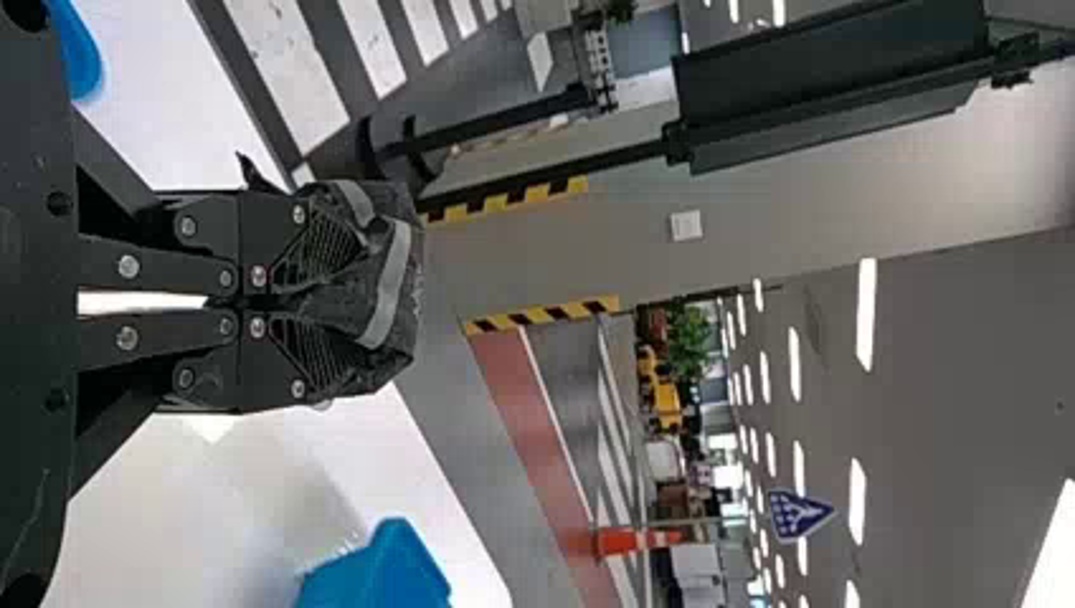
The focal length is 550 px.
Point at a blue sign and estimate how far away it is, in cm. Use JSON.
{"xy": [799, 513], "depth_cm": 464.8}
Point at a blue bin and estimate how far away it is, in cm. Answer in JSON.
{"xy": [363, 571], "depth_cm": 36.9}
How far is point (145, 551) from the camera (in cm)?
30.0
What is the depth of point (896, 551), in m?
4.920
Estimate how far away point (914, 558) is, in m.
4.602
